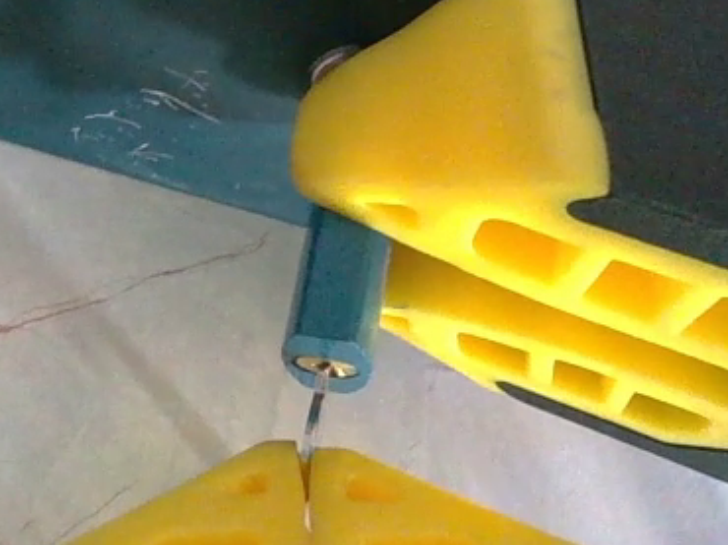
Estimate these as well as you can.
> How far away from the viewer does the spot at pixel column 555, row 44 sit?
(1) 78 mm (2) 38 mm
1
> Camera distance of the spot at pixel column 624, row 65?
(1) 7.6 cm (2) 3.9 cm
1
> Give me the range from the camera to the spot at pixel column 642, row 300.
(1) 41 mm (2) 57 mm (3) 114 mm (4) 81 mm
4
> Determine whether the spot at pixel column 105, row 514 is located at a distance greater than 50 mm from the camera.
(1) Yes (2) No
1
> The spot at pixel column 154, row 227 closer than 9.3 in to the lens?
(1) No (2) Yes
2
